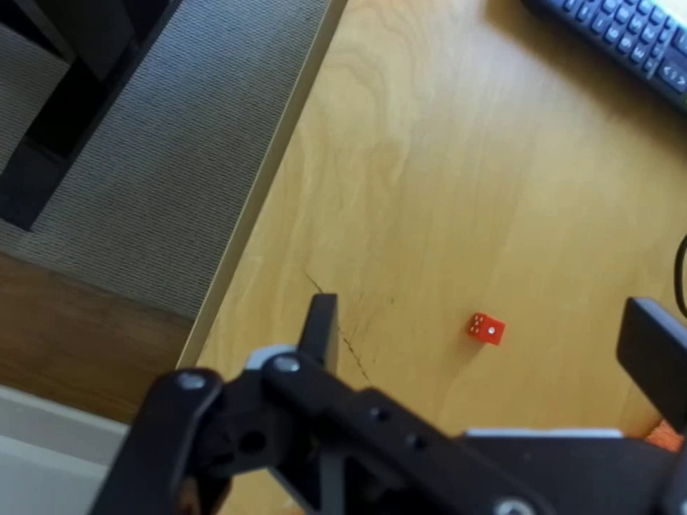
Euclidean distance the point at (212, 327) to the small red die near (487, 330) (inches) = 6.2
front-most of the point at (684, 463), the point at (582, 233) = point at (684, 463)
direct distance the point at (684, 463)–the point at (217, 350) (inches) = 9.9
more distant: the small red die near (487, 330) or the point at (89, 49) = point at (89, 49)
the point at (137, 328) distance from viewpoint (inches) = 41.2
camera-to-point at (212, 327) distance (inches) = 11.6
additional distance the point at (606, 426) beyond the point at (217, 350) (inches) = 1.8
